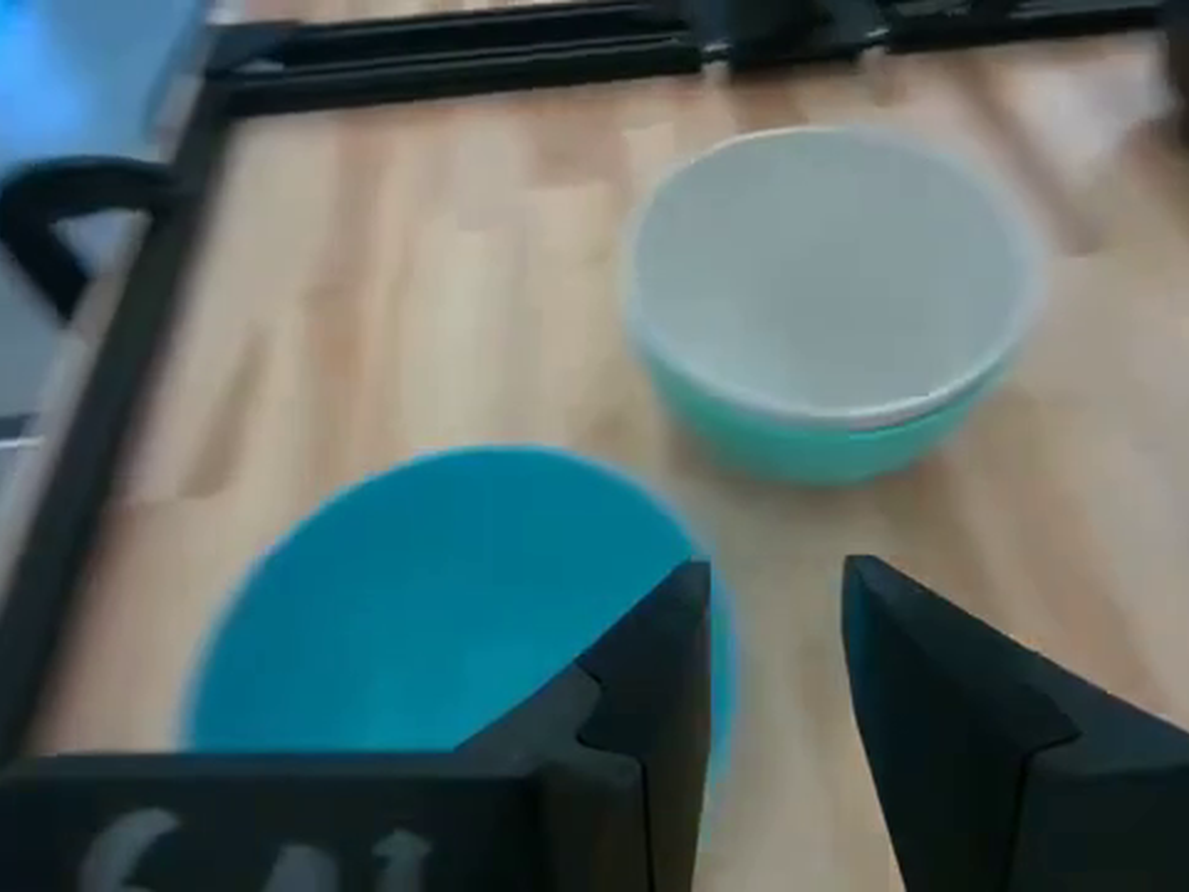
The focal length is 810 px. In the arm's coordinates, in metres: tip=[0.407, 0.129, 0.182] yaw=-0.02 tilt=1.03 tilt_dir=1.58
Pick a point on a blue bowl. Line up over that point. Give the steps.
Blue bowl: pixel (461, 571)
Spot straight below the gripper: (763, 881)
Error right in the picture ≈ -0.101 m
Error up in the picture ≈ 0.090 m
Picture right, in the arm's axes = (cos(yaw), sin(yaw)) = (cos(-0.02), sin(-0.02)) = (1.000, -0.020)
Picture up, in the arm's axes = (-sin(yaw), cos(yaw)) = (0.020, 1.000)
Move = error right × picture right + error up × picture up = -0.101 × (1.000, -0.020) + 0.090 × (0.020, 1.000) = (-0.099, 0.092) m
Target = tip + move = (0.407, 0.129) + (-0.099, 0.092) = (0.308, 0.221) m
Distance to move = √((-0.099)² + 0.092²) = 0.135 m
Lined up to begin with (within 0.02 m)? 0.135 ≥ 0.02, so no
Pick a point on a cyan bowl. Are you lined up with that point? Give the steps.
Cyan bowl: pixel (793, 454)
Spot straight below the gripper: (763, 881)
Error right in the picture ≈ 0.017 m
Error up in the picture ≈ 0.122 m
Picture right, in the arm's axes = (cos(yaw), sin(yaw)) = (cos(-0.02), sin(-0.02)) = (1.000, -0.020)
Picture up, in the arm's axes = (-sin(yaw), cos(yaw)) = (0.020, 1.000)
Move = error right × picture right + error up × picture up = 0.017 × (1.000, -0.020) + 0.122 × (0.020, 1.000) = (0.019, 0.122) m
Target = tip + move = (0.407, 0.129) + (0.019, 0.122) = (0.426, 0.251) m
Distance to move = √(0.019² + 0.122²) = 0.123 m
Lined up (within 0.02 m)? 0.123 ≥ 0.02, so no
